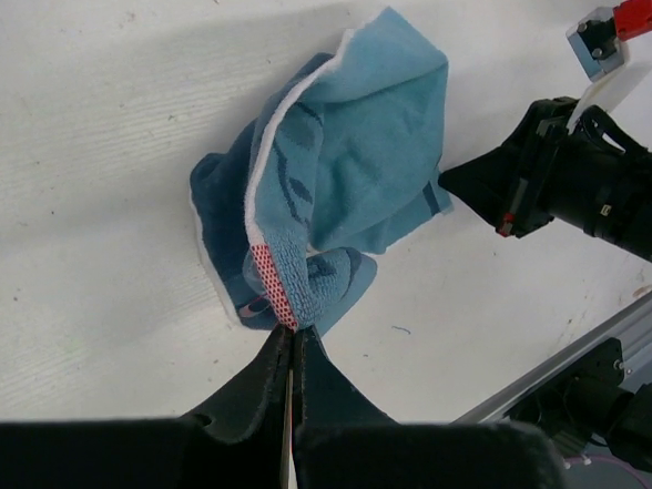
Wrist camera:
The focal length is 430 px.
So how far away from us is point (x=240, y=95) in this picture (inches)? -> 12.8 inches
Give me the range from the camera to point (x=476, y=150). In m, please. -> 0.433 meters
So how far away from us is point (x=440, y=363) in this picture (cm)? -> 45.0 centimeters
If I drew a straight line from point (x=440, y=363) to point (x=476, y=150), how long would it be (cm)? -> 22.1 centimeters
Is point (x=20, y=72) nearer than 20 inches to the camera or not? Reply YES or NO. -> YES
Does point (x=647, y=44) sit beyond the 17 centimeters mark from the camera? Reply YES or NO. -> YES
